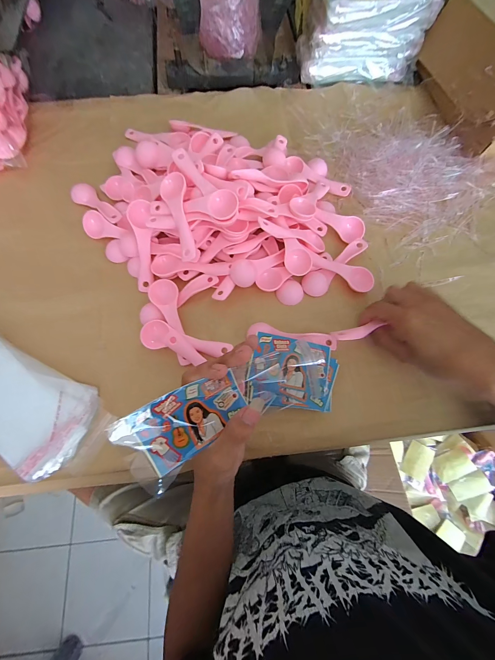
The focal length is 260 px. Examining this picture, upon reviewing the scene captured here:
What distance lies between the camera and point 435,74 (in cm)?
45.8

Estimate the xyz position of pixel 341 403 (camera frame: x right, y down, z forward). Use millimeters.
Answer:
(114, 89, 316)

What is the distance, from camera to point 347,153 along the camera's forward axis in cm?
41.9

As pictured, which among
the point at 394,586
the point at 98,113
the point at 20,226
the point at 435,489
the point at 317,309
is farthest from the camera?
the point at 435,489

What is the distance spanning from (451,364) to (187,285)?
0.300m

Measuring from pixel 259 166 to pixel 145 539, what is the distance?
0.702 metres

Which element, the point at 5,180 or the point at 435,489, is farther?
the point at 435,489

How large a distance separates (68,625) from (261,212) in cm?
150.3

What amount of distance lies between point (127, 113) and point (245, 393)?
53.2cm

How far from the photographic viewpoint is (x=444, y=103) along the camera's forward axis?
0.458 m

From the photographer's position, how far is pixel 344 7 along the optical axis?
1.328 feet

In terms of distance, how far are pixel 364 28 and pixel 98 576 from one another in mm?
1725

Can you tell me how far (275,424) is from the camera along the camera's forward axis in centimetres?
30.7

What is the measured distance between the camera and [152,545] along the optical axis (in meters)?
0.516

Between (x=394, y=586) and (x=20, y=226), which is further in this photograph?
(x=20, y=226)

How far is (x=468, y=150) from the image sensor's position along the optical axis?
436 millimetres

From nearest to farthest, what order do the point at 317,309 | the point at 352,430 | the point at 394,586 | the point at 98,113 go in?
the point at 394,586 < the point at 352,430 < the point at 317,309 < the point at 98,113

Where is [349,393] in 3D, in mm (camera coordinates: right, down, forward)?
(124, 77, 319)

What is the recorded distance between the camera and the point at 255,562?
11.62 inches

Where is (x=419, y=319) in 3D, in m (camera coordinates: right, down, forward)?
(0.177, -0.011, 0.270)

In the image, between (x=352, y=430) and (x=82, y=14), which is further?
(x=82, y=14)

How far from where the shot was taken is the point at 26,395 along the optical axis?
294 millimetres

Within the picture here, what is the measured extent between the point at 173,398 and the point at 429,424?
1.088ft
